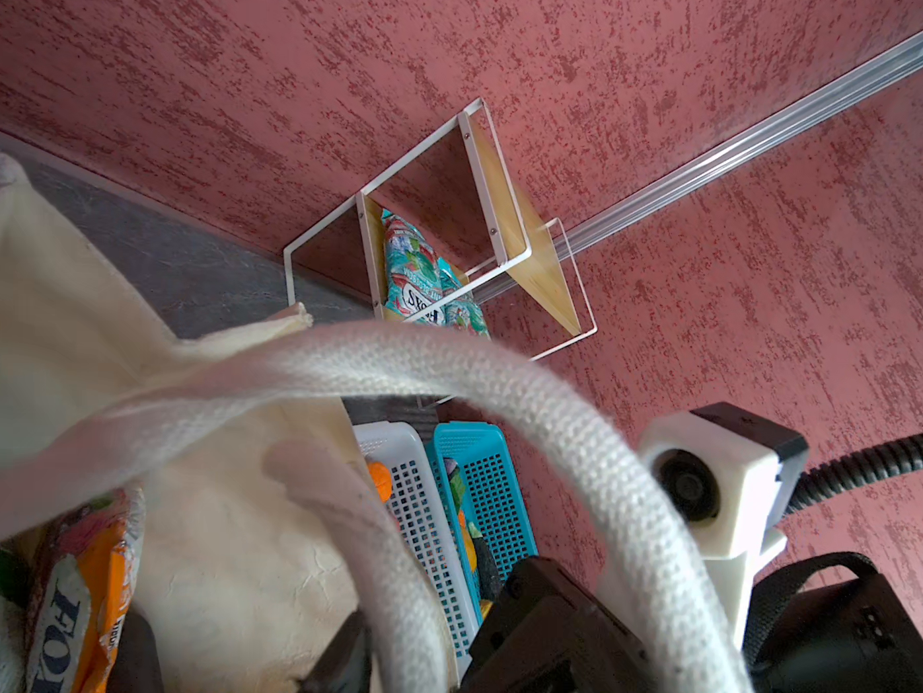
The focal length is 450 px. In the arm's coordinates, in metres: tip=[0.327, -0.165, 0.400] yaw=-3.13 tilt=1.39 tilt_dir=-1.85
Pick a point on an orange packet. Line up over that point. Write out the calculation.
Orange packet: pixel (88, 553)
Going straight down, the gripper lands at: (469, 633)
Offset right in the picture ≈ -0.018 m
Offset up in the picture ≈ 0.053 m
Picture right, in the arm's axes = (cos(yaw), sin(yaw)) = (cos(-3.13), sin(-3.13)) = (-1.000, -0.012)
Picture up, in the arm's axes = (-sin(yaw), cos(yaw)) = (0.012, -1.000)
Move = offset right · picture right + offset up · picture up = -0.018 · (-1.000, -0.012) + 0.053 · (0.012, -1.000) = (0.019, -0.053) m
New position = tip + move = (0.327, -0.165) + (0.019, -0.053) = (0.346, -0.218) m
Length of the move = √(0.019² + (-0.053)²) = 0.056 m
Lined up before the move (within 0.02 m)? 0.056 ≥ 0.02, so no
